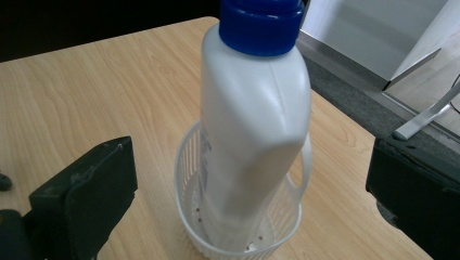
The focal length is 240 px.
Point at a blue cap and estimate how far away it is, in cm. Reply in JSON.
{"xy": [262, 25], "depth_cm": 9.9}
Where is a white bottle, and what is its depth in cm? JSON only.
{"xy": [252, 130], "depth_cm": 10.4}
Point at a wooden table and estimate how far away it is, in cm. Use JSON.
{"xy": [71, 98], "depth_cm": 36.8}
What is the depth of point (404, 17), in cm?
119.5
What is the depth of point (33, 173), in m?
0.28
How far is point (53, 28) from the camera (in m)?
0.95
